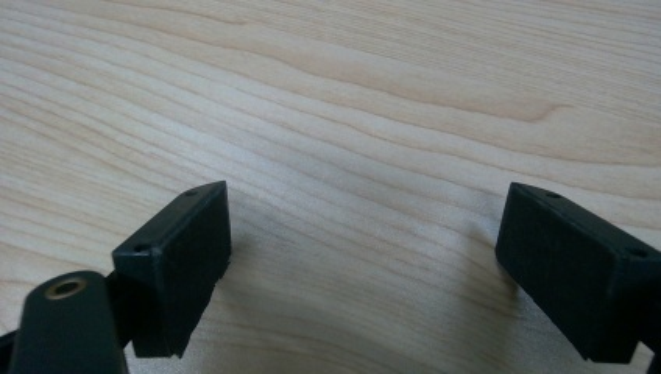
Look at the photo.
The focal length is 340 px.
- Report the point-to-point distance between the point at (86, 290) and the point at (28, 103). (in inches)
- ~4.7 inches
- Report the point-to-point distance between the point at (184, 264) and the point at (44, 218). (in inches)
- ~3.2 inches
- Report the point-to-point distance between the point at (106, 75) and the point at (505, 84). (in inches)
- ~6.3 inches
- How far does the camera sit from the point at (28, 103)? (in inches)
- ~5.2 inches
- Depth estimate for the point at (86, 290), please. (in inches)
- ~2.2 inches
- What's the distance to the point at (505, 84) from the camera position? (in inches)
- ~5.3 inches
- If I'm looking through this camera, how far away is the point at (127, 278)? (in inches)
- ~2.4 inches
